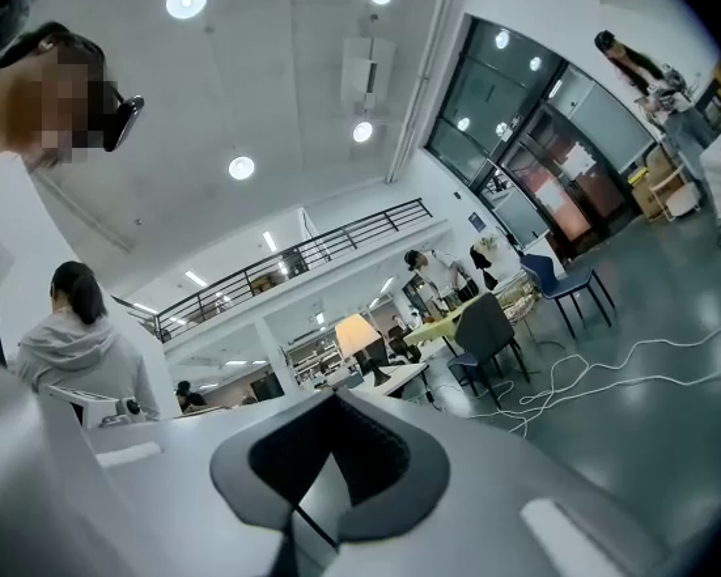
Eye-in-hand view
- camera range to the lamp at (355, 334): 0.92 metres
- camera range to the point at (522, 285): 3.07 metres
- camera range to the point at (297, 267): 4.45 metres
